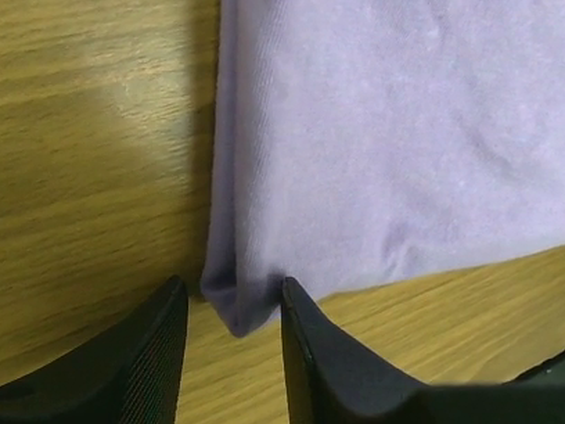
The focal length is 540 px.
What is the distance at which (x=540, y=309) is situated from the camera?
0.915ft

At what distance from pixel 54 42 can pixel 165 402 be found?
7.7 centimetres

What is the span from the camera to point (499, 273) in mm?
241

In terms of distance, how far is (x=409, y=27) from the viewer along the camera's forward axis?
13.9cm

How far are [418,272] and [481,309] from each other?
0.262 feet

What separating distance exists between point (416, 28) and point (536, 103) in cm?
5.8

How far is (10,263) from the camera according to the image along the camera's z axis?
0.121 meters

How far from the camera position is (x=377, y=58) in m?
0.139

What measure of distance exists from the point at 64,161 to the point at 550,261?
229mm

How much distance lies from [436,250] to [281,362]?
0.214 feet

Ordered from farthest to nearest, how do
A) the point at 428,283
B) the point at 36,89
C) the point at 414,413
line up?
the point at 428,283, the point at 36,89, the point at 414,413

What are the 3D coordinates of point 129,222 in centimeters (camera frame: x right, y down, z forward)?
(-3.8, 0.3, 13.3)

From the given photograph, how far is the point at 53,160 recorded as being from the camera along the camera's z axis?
11.7cm

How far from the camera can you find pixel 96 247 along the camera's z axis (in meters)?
0.131

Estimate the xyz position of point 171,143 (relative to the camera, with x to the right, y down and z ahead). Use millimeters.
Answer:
(-27, -17, 130)

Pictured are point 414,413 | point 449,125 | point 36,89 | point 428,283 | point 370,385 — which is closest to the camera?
point 414,413

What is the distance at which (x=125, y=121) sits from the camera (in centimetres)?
12.2

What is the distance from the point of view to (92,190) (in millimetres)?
125

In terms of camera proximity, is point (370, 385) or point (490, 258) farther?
point (490, 258)

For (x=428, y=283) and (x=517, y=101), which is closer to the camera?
(x=517, y=101)

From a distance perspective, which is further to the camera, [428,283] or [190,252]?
[428,283]

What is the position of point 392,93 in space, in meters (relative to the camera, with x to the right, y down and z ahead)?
(0.029, -0.032, 0.147)
